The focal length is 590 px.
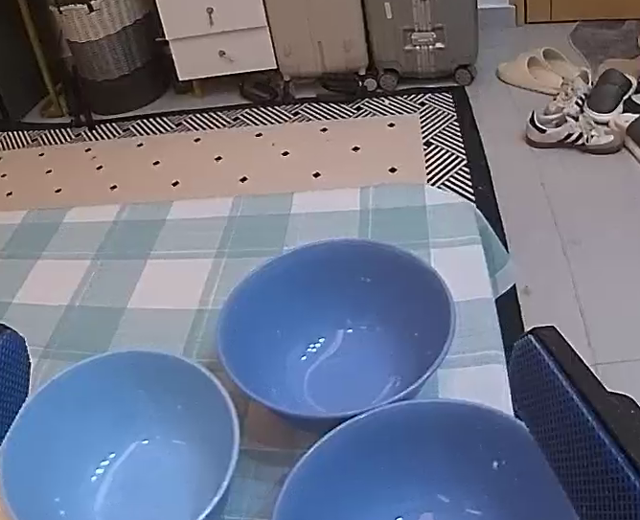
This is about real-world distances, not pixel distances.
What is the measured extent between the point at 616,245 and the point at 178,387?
1.21 metres

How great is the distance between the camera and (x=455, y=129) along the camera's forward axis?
1.83 meters

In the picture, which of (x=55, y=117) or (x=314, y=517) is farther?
(x=55, y=117)

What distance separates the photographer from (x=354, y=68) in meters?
2.06

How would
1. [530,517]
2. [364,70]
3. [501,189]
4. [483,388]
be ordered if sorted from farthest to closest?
[364,70]
[501,189]
[483,388]
[530,517]

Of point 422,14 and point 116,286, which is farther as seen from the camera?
point 422,14

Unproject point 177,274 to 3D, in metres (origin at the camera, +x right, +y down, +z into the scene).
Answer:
(-0.169, 0.019, 0.690)

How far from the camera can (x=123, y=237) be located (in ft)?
2.49

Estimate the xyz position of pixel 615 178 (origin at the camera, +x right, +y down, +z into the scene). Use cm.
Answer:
(84.7, -20.3, 151.5)

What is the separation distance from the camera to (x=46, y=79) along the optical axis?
7.473 feet

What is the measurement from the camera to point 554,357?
101 millimetres

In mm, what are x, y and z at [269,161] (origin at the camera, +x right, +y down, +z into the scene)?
(-158, -311, 1835)

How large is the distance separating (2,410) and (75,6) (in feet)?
7.43

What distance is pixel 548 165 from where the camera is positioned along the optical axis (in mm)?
1616

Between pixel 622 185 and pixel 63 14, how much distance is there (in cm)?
206.0

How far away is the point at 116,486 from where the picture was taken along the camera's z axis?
45.8 cm

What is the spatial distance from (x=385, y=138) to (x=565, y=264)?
76.5 cm

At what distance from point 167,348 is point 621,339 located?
37.62 inches

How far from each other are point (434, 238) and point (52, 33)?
2.27 metres

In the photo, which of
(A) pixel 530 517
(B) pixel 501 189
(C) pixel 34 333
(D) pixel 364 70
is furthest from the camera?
(D) pixel 364 70

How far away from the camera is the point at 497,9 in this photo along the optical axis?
7.729 ft

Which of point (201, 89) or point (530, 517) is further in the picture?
point (201, 89)

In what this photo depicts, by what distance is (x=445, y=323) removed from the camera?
1.529 ft
